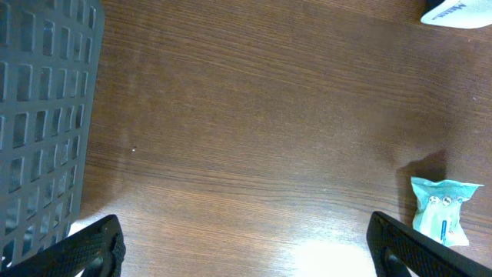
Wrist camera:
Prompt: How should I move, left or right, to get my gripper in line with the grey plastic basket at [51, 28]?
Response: left

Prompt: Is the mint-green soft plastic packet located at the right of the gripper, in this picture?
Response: yes

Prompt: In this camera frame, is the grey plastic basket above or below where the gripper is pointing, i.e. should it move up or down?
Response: up

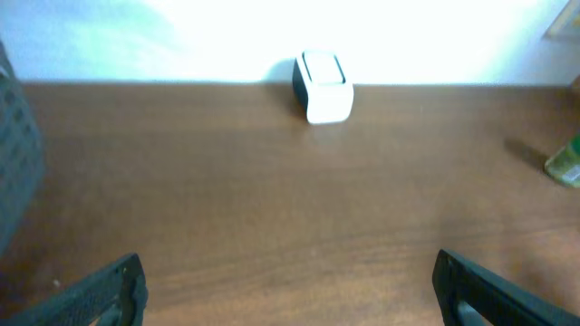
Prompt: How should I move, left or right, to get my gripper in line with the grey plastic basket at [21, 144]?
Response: left

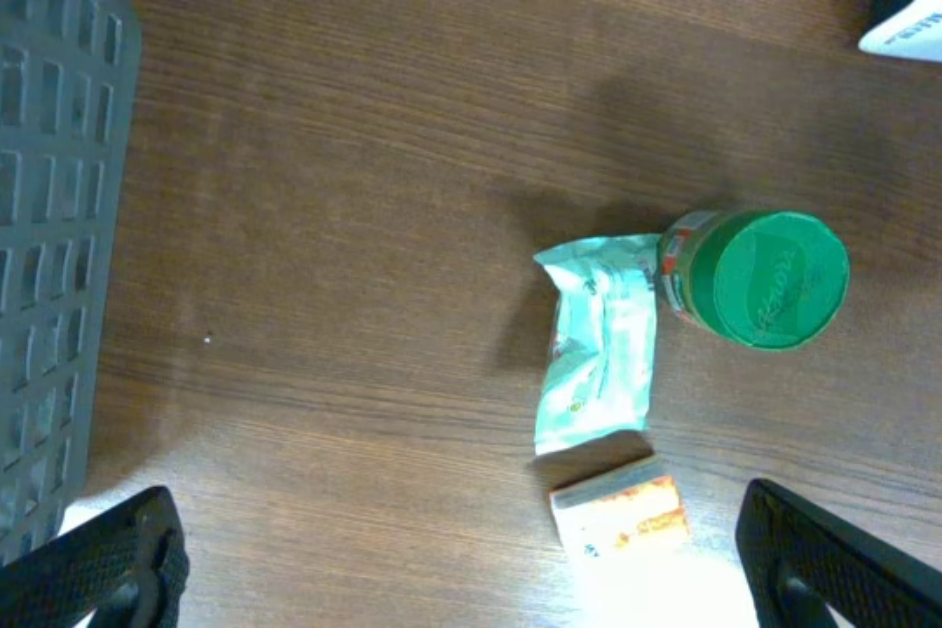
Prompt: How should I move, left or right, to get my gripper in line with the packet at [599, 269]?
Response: right

